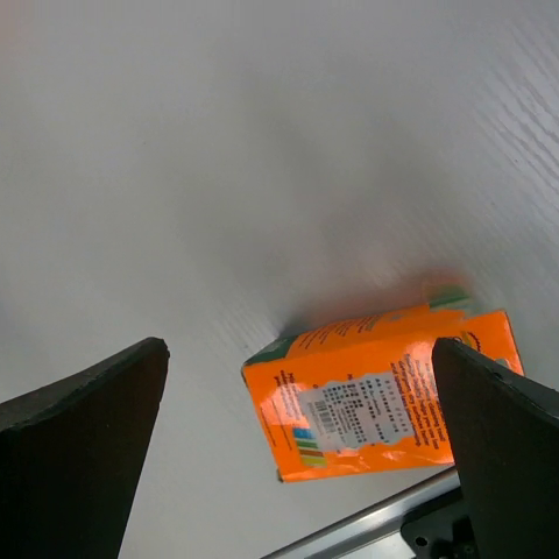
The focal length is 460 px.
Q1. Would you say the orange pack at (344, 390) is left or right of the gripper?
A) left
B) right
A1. B

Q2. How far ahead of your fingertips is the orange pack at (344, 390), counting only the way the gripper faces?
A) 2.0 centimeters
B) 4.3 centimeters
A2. A

